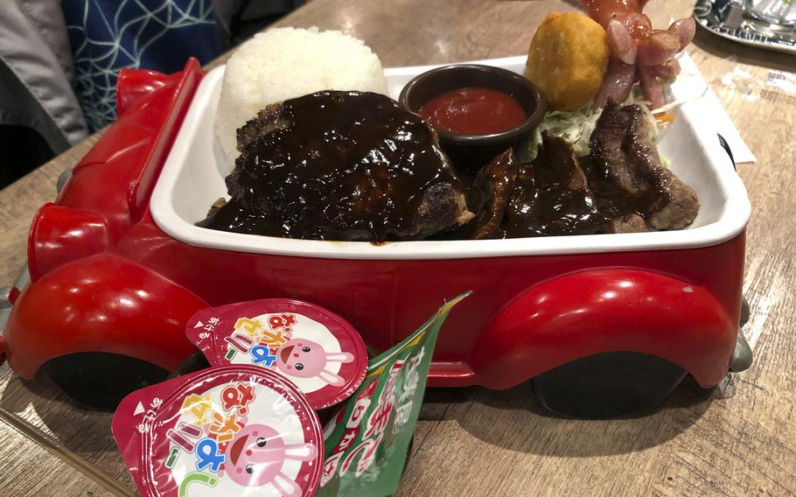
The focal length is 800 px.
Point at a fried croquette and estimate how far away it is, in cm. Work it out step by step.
Position in the image: (568, 59)
Opposite edges: (563, 109), (572, 12)
Span in the image = √((572 − 563)² + (109 − 12)²) = 97 px
True span ≈ 4.3 cm
Distance = focal length × true span ÷ span in the image = 800 × 4.3 ÷ 97 = 35.5 cm
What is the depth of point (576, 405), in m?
0.311
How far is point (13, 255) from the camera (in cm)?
39.0
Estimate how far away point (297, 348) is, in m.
0.286
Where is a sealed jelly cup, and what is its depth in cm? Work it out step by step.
Position in the image: (285, 344)
Opposite edges: (191, 318), (366, 367)
Span in the image = √((366 − 191)² + (367 − 318)²) = 182 px
True span ≈ 6.5 cm
Distance = focal length × true span ÷ span in the image = 800 × 6.5 ÷ 182 = 28.6 cm
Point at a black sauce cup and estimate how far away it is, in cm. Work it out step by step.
Position in the image: (477, 78)
Opposite edges: (401, 90), (538, 123)
Span in the image = √((538 − 401)² + (123 − 90)²) = 141 px
True span ≈ 6.3 cm
Distance = focal length × true span ÷ span in the image = 800 × 6.3 ÷ 141 = 35.7 cm
